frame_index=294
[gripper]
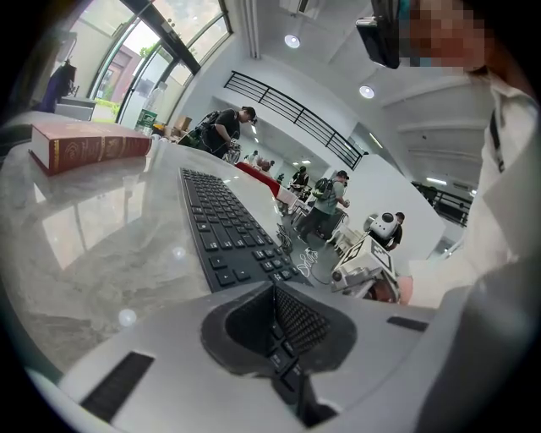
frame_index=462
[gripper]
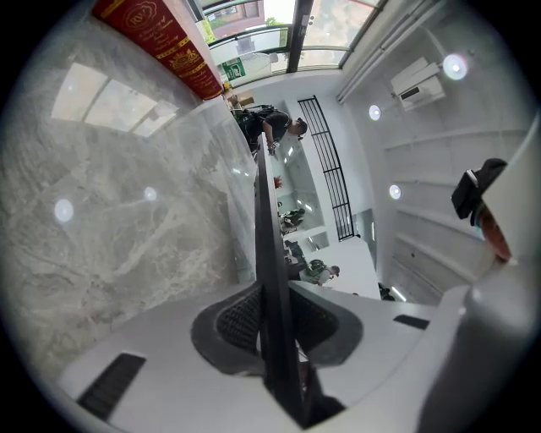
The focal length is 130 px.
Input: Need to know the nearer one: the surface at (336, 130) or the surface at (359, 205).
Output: the surface at (336, 130)
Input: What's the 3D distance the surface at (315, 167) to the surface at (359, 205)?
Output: 2.92 m
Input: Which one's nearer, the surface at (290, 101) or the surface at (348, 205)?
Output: the surface at (290, 101)
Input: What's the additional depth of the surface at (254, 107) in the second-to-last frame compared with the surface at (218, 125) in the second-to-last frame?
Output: 2.46 m
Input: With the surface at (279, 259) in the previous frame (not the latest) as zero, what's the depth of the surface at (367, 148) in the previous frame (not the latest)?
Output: 4.99 m
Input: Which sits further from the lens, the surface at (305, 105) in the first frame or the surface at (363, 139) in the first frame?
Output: the surface at (363, 139) in the first frame
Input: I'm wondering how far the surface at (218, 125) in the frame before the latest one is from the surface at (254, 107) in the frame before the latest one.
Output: 3.84 m
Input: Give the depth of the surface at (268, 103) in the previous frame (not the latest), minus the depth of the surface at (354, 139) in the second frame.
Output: -0.67 m
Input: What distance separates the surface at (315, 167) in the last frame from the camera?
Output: 4.76 m
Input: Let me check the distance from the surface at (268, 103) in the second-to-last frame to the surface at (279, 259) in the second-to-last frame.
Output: 5.98 m
